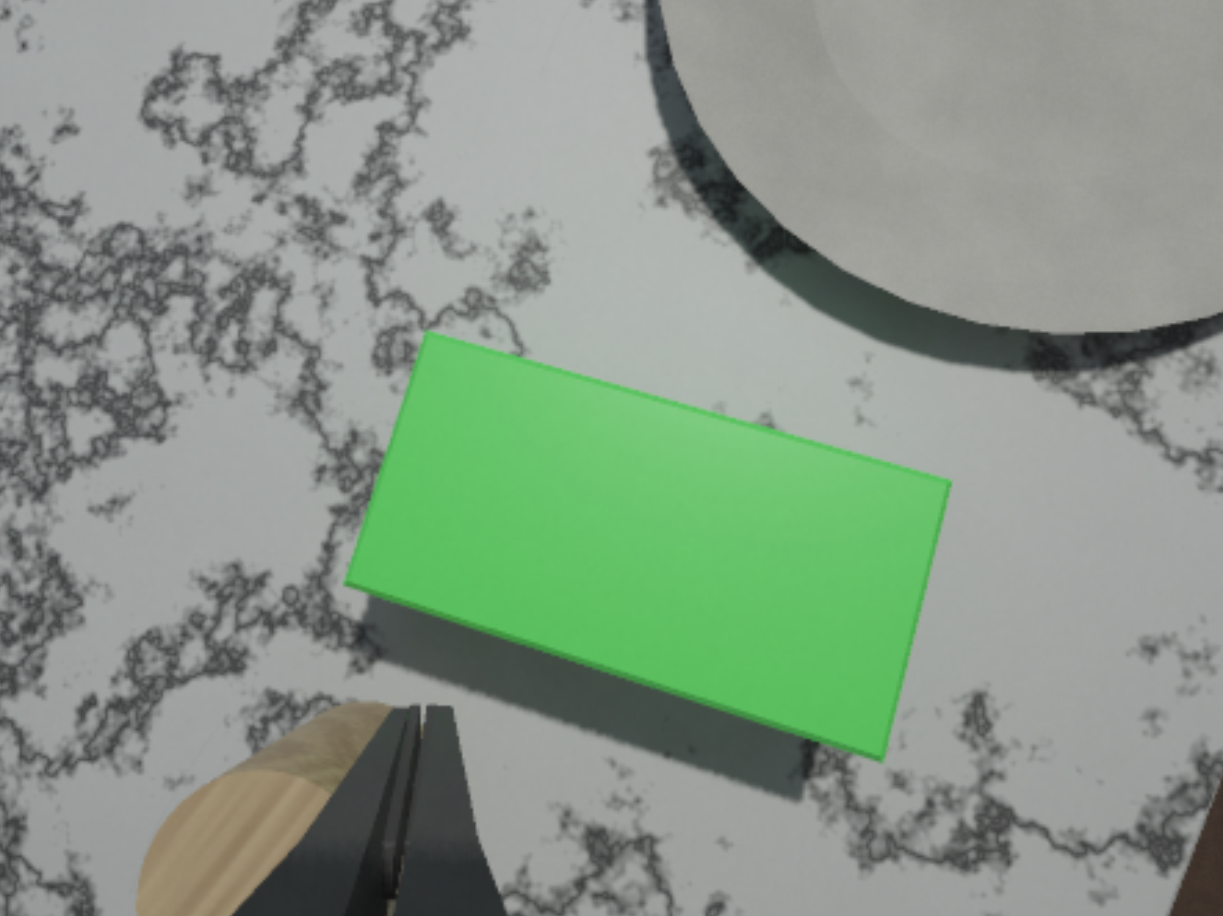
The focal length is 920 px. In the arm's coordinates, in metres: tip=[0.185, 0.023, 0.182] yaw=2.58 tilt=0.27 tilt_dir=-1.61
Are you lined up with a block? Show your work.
Block: at (654, 541)
Going straight down, the gripper lands at: (505, 642)
Gap right in the picture ≈ 0.039 m
Gap up in the picture ≈ 0.028 m
Picture right, in the arm's axes = (cos(yaw), sin(yaw)) = (cos(2.58), sin(2.58)) = (-0.846, 0.533)
Picture up, in the arm's axes = (-sin(yaw), cos(yaw)) = (-0.533, -0.846)
Move = gap right × picture right + gap up × picture up = 0.039 × (-0.846, 0.533) + 0.028 × (-0.533, -0.846) = (-0.048, -0.003) m
Goal = tip + move = (0.185, 0.023) + (-0.048, -0.003) = (0.137, 0.020) m
Distance to move = √((-0.048)² + (-0.003)²) = 0.048 m
Lined up (within 0.02 m)? 0.048 ≥ 0.02, so no
